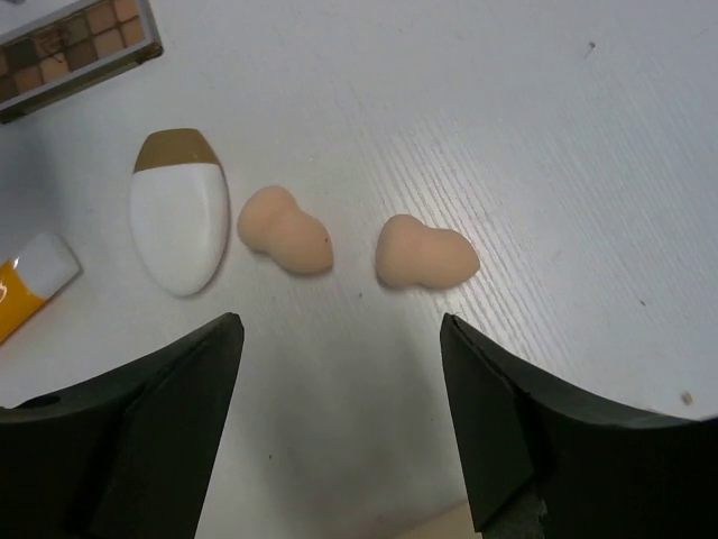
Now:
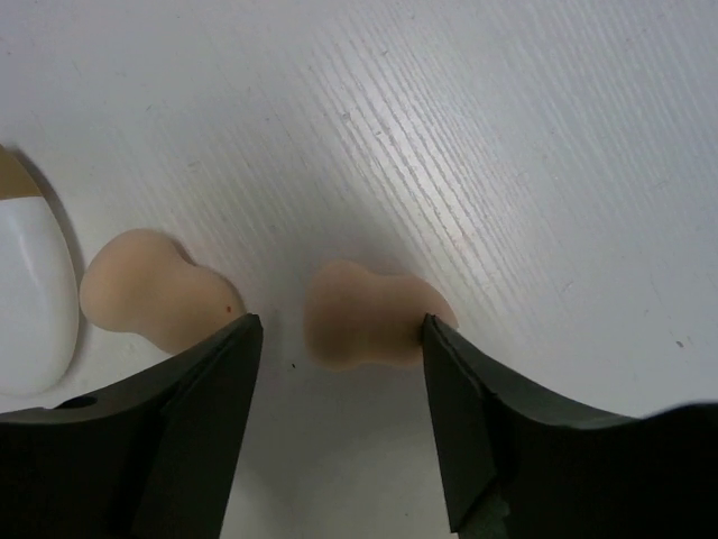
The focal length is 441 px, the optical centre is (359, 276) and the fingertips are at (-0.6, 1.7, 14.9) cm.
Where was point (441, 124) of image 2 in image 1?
[474, 142]
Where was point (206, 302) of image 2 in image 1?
[312, 236]
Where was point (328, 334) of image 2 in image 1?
[390, 263]
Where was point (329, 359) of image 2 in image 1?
[390, 282]
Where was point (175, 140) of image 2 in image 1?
[302, 143]
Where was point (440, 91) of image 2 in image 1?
[475, 123]
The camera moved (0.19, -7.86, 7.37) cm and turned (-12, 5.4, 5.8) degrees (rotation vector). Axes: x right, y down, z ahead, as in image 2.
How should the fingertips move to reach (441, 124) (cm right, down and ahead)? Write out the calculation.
Match in image 1: (474, 142)
Lens distortion: small
With the camera's turn undone = (474, 142) rotated by (12, -5.4, -5.8) degrees = (419, 26)
Parallax in y = 26 − 124 = -98 px
Pixels from centre = 26 − 276 = -250 px
Depth = (focal length × move down − pixels from centre × move ahead) / parallax = (441 × (-7.86) − (-250) × 7.37) / (-98) = (-3466.26 − (-1842.5)) / (-98) = -1623.76 / (-98) = 16.6 cm
Right of the camera = (x − centre x) × depth / focal length = (441 − 359) × 16.6 / 441 = 3.1 cm
Down from the camera = (y − centre y) × depth / focal length = (124 − 276) × 16.6 / 441 = -5.7 cm
Offset = (right, down, depth) − fingertips = (3.1, -5.7, 16.6) − (-0.6, 1.7, 14.9) = (3.7, -7.4, 1.7) cm
Between the fingers? no
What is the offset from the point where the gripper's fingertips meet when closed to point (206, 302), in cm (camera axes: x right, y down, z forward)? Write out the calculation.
Match in image 1: (312, 236)
Lens distortion: small
With the camera's turn undone = (312, 236) rotated by (12, -5.4, -5.8) degrees = (258, 146)
Parallax in y = 146 − 302 = -156 px
Pixels from centre = 146 − 276 = -130 px
Depth = (focal length × move down − pixels from centre × move ahead) / parallax = (441 × (-7.86) − (-130) × 7.37) / (-156) = (-3466.26 − (-958.1)) / (-156) = -2508.16 / (-156) = 16.1 cm
Right of the camera = (x − centre x) × depth / focal length = (206 − 359) × 16.1 / 441 = -5.6 cm
Down from the camera = (y − centre y) × depth / focal length = (302 − 276) × 16.1 / 441 = 0.9 cm
Offset = (right, down, depth) − fingertips = (-5.6, 0.9, 16.1) − (-0.6, 1.7, 14.9) = (-5.0, -0.8, 1.2) cm
Between the fingers? maybe
